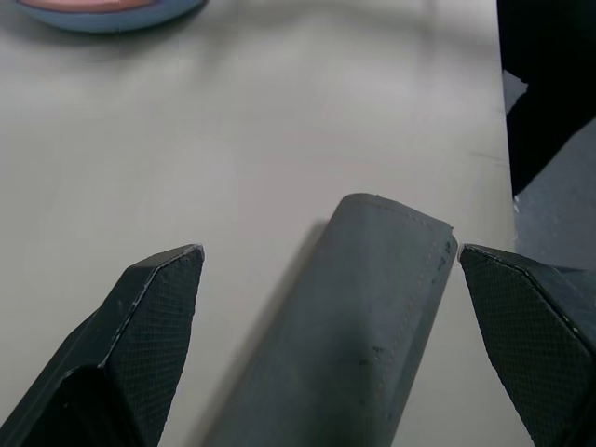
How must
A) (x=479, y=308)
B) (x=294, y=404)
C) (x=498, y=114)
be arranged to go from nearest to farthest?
(x=479, y=308), (x=294, y=404), (x=498, y=114)

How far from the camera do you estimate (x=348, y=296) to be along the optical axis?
0.464ft

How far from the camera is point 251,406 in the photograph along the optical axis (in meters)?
0.12

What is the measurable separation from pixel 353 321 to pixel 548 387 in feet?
0.24

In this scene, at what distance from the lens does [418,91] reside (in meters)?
0.26

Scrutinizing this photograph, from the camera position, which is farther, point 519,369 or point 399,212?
point 399,212

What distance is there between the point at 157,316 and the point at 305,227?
0.431ft

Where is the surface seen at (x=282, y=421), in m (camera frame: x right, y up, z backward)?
(-0.005, -0.064, -0.120)

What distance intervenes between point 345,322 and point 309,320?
0.01 metres

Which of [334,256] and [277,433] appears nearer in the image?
[277,433]

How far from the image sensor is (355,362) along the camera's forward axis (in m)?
0.13

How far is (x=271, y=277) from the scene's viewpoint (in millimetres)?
183

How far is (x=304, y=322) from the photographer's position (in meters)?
0.14

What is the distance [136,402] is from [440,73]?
285mm

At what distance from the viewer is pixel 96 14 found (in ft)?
0.87

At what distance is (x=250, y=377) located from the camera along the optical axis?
132 millimetres

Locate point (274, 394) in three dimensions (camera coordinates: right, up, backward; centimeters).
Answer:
(-0.8, -5.8, -12.6)

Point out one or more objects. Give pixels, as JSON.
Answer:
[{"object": "grey felt-like rectangular glasses case", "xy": [362, 327]}]
